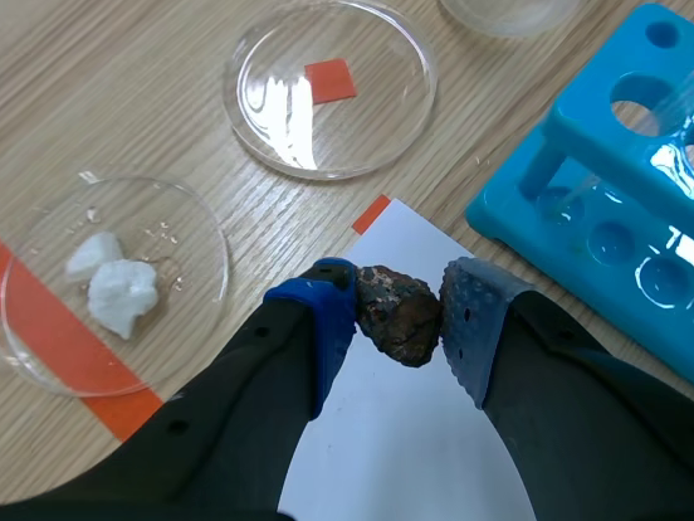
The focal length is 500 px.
Operator: Tell me the distance from the viewpoint to the spot at (57,277). Measure in cm. Number only.
Robot: 19.7
Operator: Locate an empty dish and estimate the distance from the camera (cm).
Robot: (264,101), 22.1cm
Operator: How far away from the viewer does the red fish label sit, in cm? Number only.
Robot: Not in the image
Operator: Locate a dark brown mineral and estimate the distance from the camera (cm).
Robot: (399,317), 12.0cm
